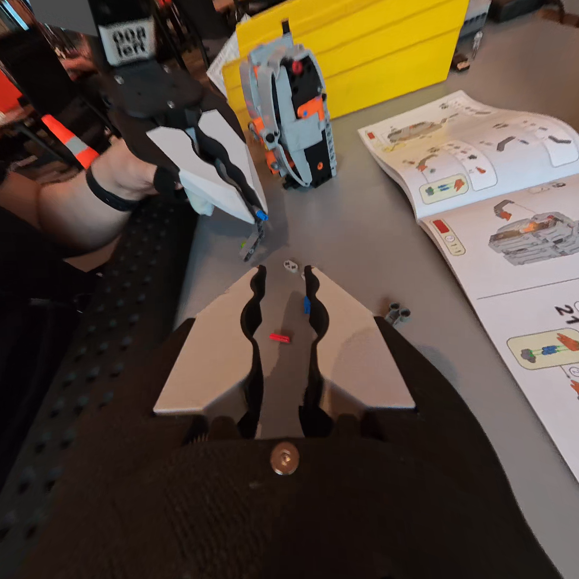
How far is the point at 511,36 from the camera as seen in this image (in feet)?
1.086

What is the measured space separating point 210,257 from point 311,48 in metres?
0.266

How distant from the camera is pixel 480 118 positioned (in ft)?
0.791

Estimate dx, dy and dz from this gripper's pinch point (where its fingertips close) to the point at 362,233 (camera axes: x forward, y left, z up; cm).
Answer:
(6.6, -6.7, 3.7)

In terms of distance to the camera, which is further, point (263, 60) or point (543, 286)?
point (263, 60)

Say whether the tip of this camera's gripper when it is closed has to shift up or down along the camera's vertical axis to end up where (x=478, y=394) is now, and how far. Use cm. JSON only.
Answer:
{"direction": "down", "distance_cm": 7.1}

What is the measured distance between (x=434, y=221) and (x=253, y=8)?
171.7 centimetres

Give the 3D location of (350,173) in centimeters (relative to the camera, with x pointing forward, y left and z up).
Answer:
(27.1, -6.8, 13.0)

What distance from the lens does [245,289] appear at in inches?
4.37

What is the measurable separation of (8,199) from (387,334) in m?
0.476

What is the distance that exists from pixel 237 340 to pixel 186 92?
22.6cm

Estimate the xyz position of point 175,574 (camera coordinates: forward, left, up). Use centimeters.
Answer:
(3.7, 1.7, -4.4)

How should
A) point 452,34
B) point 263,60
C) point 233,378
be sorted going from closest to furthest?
1. point 233,378
2. point 263,60
3. point 452,34

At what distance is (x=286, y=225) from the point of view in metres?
0.255

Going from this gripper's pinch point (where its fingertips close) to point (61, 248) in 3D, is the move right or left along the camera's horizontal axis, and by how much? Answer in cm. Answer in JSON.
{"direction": "left", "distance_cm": 34.9}

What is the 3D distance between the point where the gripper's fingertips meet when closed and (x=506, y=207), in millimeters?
173

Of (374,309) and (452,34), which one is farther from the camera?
(452,34)

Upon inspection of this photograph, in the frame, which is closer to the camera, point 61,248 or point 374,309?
point 374,309

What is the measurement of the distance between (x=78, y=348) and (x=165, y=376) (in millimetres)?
205

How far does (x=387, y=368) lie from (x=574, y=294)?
0.512 ft

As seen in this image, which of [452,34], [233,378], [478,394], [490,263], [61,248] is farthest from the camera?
[61,248]

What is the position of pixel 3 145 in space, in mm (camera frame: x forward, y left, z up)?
(1767, 2079, 1050)

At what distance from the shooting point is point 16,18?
388.9 centimetres

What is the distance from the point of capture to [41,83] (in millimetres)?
1537

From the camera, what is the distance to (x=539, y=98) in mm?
248

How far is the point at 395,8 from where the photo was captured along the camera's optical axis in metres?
0.255

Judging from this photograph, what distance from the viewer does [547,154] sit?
18.6 centimetres
